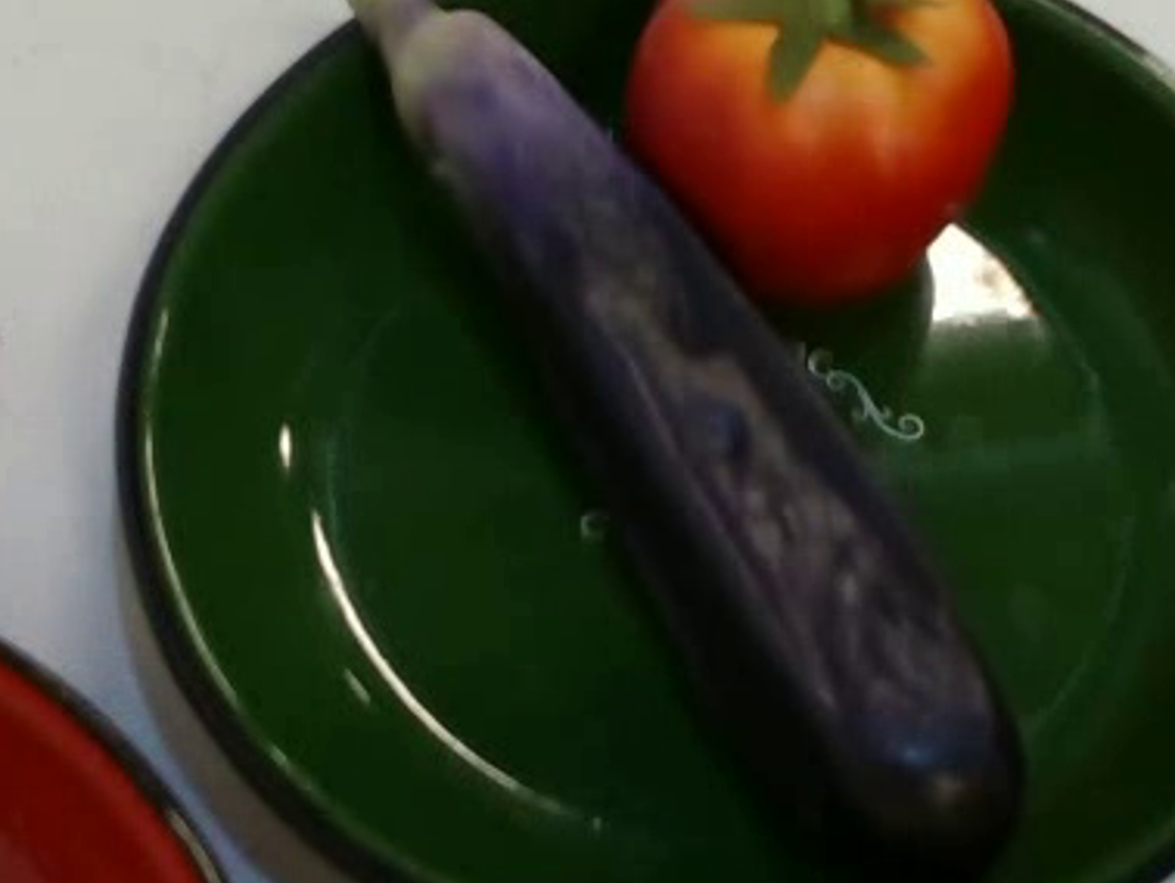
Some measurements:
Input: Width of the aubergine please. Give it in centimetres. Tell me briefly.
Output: The aubergine has a width of 4.4 cm.
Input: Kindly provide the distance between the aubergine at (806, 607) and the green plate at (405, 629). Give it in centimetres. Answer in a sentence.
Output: Measured in 3D, the distance from the aubergine at (806, 607) to the green plate at (405, 629) is 8.1 cm.
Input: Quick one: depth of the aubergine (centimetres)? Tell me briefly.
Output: The aubergine lies at roughly 31.3 cm from the camera.
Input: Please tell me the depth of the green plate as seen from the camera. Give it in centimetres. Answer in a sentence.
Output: The distance from the camera to the green plate comes out to 35.2 cm.
